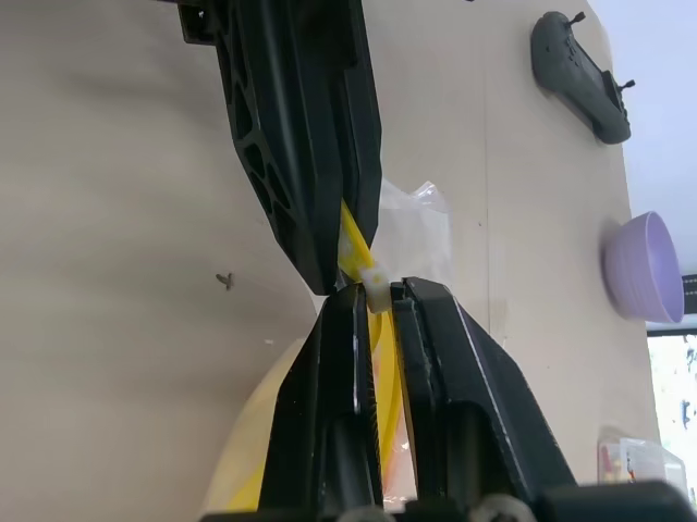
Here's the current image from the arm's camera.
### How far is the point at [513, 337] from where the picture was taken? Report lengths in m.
Around 0.326 m.

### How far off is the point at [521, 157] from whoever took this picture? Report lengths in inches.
Around 15.6 in.

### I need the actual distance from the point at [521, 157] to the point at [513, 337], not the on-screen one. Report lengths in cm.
Around 17.2 cm.

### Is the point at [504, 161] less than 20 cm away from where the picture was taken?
No.

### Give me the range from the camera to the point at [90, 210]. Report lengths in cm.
Around 15.1 cm.

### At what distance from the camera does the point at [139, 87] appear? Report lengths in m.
Around 0.170 m.

